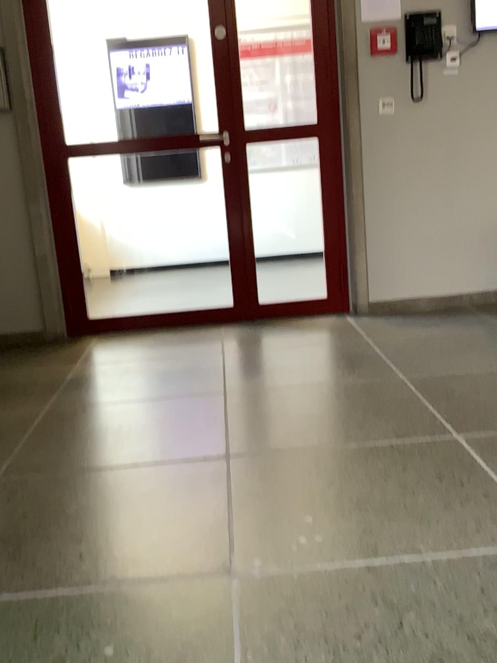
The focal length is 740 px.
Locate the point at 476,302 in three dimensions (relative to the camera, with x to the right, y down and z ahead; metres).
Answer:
(1.26, -0.16, 4.09)

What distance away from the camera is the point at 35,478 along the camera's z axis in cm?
224

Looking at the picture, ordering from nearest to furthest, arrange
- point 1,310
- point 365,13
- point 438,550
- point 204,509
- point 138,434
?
point 438,550 < point 204,509 < point 138,434 < point 365,13 < point 1,310

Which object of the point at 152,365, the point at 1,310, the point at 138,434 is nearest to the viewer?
the point at 138,434

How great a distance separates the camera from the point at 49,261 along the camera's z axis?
13.6 feet

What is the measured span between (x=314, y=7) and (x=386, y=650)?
3463 mm

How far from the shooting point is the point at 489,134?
411 cm

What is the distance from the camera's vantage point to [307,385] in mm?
2959

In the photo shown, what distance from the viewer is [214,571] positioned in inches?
65.8

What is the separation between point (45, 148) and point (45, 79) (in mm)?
377

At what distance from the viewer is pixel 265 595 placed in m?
1.56

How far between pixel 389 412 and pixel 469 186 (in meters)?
2.08

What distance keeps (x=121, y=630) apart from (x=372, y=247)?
310 centimetres

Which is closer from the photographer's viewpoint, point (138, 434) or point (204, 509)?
point (204, 509)

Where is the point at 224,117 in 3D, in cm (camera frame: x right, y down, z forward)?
(-13, -121, 411)

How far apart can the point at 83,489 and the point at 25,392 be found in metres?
1.17

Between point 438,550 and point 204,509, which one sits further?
point 204,509

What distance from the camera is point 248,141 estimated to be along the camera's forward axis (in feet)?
13.4

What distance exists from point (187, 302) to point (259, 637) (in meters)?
3.09

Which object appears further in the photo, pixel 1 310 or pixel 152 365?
pixel 1 310

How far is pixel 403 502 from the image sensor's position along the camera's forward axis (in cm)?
192

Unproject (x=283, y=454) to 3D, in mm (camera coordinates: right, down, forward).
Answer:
(108, 380, 2292)

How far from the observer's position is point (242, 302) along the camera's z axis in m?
4.26
